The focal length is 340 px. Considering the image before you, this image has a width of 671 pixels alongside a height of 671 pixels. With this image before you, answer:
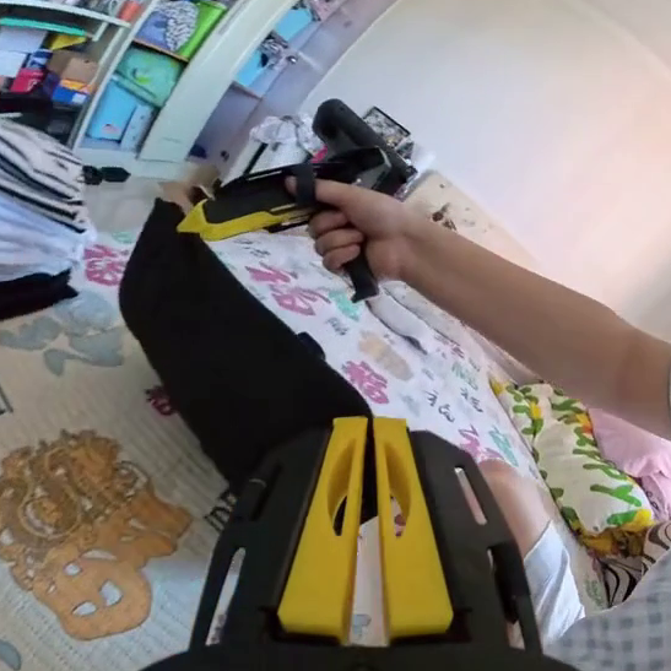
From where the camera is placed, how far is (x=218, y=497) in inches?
13.37

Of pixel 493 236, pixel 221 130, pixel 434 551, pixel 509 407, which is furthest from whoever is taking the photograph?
pixel 221 130

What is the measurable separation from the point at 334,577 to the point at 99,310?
52.0cm

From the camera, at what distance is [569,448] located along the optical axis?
106.8cm

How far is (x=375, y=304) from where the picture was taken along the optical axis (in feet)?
3.692

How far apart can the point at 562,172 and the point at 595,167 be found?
22.7 cm

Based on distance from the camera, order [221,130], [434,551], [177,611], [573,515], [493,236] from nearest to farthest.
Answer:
1. [434,551]
2. [177,611]
3. [573,515]
4. [493,236]
5. [221,130]

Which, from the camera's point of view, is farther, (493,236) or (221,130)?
(221,130)

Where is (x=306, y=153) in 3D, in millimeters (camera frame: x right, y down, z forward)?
(-188, -1075, 1924)

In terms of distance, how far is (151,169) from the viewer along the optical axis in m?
2.045

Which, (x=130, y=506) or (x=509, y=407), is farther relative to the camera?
(x=509, y=407)

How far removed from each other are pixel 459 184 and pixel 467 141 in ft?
0.963

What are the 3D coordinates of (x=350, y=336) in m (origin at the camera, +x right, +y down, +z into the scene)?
(0.037, 0.002, 0.875)

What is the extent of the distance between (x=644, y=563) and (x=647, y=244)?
195.8cm

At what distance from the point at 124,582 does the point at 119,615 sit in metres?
0.031

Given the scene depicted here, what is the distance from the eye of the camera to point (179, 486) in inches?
12.75

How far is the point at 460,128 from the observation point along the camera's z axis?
1925 millimetres

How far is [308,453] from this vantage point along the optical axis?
0.097 meters

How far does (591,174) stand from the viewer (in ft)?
5.488

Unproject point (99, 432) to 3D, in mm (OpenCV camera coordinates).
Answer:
(-256, 90, 313)

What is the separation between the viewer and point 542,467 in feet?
3.458

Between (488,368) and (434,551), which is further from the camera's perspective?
(488,368)

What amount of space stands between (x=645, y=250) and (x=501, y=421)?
1709 millimetres
